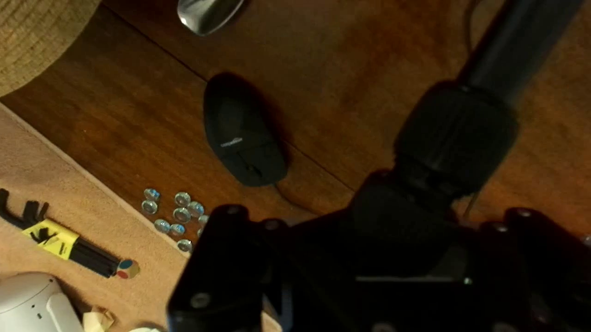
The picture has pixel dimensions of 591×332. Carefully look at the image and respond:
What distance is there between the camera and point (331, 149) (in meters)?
0.302

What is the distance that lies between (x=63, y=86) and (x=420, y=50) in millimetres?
333

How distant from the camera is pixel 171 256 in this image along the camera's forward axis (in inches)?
17.07

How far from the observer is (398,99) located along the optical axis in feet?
0.866

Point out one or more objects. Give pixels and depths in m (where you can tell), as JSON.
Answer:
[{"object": "black mouse", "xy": [244, 134], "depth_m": 0.277}, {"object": "thick collar", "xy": [455, 139]}, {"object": "peach cloth", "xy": [93, 212], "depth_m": 0.422}]

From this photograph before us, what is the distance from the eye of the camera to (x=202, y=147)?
33.5 cm

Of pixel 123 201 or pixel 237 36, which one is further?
pixel 123 201

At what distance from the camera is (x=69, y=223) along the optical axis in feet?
1.465

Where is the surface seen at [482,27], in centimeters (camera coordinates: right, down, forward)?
(12.2, -9.3, 22.5)

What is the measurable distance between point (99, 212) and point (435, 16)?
41.7 centimetres

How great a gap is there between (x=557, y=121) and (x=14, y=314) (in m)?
0.660

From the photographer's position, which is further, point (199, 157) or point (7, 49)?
point (199, 157)

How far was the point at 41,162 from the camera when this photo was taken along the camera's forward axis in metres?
0.400

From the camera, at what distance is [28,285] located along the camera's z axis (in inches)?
19.57

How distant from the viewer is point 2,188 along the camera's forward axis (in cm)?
44.5

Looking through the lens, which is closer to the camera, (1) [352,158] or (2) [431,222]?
(2) [431,222]

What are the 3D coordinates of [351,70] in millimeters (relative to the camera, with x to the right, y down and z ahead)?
(41, -75, 260)

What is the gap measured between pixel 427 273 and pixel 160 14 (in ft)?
0.905
